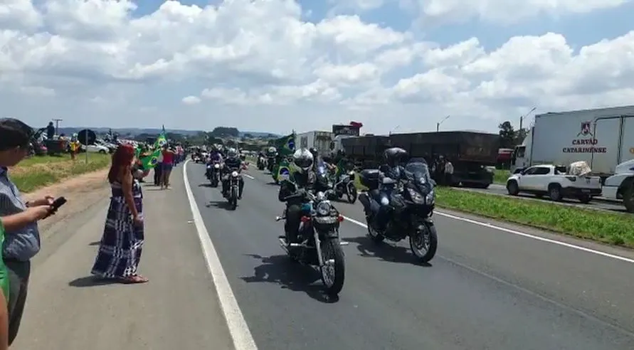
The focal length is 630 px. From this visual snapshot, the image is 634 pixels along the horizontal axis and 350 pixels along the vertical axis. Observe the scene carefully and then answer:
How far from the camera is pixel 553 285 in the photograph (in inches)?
325

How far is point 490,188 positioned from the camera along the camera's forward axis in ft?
118

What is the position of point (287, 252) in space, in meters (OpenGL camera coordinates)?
(-0.41, -1.07, -8.76)

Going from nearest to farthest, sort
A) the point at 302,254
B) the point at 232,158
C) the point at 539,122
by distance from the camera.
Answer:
the point at 302,254, the point at 232,158, the point at 539,122

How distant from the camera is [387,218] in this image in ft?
34.9

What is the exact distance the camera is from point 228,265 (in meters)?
8.98

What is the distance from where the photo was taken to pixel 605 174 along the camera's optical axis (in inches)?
1092

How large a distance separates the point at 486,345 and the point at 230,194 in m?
12.6

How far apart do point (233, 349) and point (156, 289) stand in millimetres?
2444

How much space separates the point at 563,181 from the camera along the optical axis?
86.6 ft

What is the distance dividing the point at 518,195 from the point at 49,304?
26519mm

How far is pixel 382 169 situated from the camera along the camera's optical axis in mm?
11172

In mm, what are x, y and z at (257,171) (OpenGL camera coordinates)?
(-4296, 230, -45219)

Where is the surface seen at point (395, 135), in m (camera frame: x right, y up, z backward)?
(5.05, 2.55, -40.56)

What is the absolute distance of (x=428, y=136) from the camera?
1438 inches

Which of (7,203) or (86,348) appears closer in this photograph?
(7,203)

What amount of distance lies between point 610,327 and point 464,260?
365 centimetres

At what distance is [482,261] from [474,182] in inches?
993

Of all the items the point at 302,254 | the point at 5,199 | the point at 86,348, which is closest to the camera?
the point at 5,199

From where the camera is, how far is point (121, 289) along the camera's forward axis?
739 cm

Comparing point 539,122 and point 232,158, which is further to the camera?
point 539,122

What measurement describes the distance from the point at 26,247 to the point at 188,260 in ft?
17.0

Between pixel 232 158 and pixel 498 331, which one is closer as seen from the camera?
pixel 498 331
